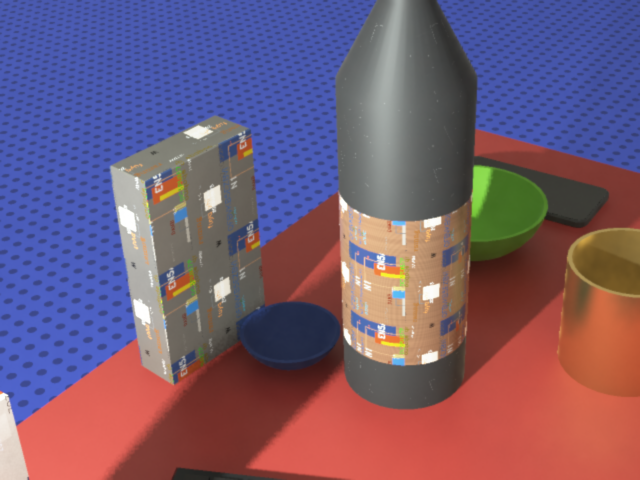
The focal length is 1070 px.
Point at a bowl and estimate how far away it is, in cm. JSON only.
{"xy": [290, 334], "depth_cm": 82.1}
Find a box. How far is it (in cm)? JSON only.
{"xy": [190, 244], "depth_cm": 74.2}
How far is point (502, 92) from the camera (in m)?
3.198
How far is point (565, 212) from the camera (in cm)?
94.8
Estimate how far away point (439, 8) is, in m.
0.633
